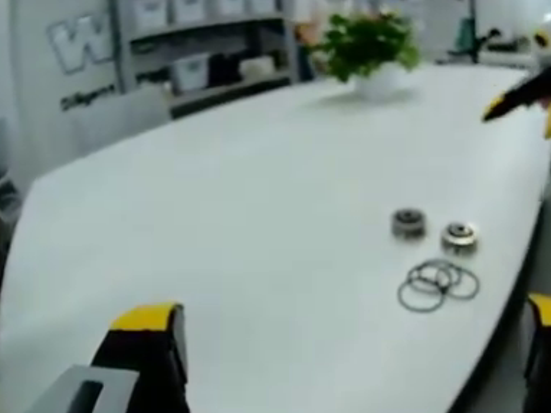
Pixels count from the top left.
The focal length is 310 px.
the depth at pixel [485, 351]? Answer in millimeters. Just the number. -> 201
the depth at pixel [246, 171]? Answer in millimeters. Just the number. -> 579
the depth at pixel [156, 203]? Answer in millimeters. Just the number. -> 524
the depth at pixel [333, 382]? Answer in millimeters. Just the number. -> 205
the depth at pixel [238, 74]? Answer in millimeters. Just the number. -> 2386
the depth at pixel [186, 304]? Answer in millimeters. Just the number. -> 306
